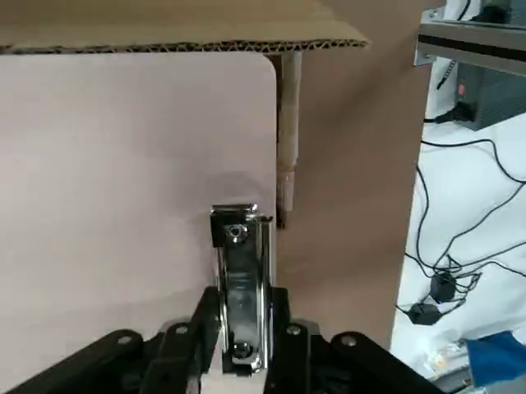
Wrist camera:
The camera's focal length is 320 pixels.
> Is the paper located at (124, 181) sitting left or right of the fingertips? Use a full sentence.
Aligning the TCP with the paper located at (124, 181) requires a shift to the left.
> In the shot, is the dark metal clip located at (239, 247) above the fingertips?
Yes.
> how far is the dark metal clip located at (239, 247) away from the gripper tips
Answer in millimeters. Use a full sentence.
Measured from the fingertips, the dark metal clip located at (239, 247) is 35 mm away.
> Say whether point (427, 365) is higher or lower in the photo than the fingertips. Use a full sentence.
Point (427, 365) is lower in the photo.
